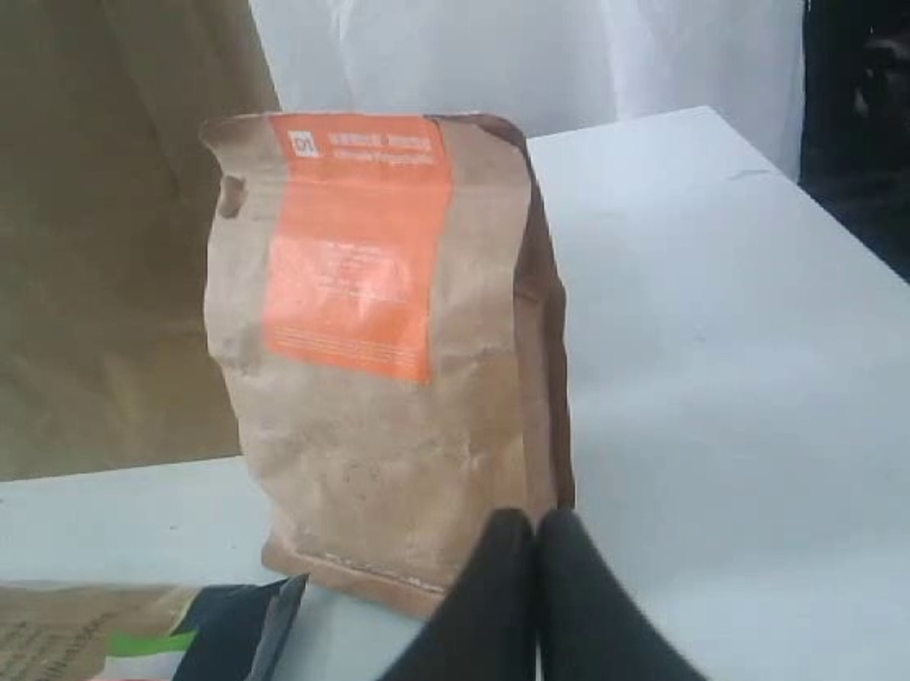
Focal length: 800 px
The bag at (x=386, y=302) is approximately 0.133 meters in width.
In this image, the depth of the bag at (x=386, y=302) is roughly 0.266 meters.
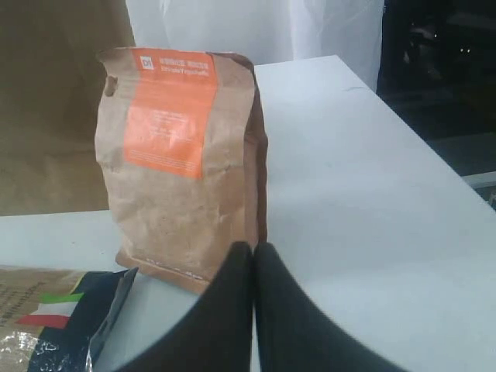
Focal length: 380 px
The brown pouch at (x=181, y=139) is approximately 0.134 meters in width.
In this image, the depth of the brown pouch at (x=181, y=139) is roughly 0.265 meters.
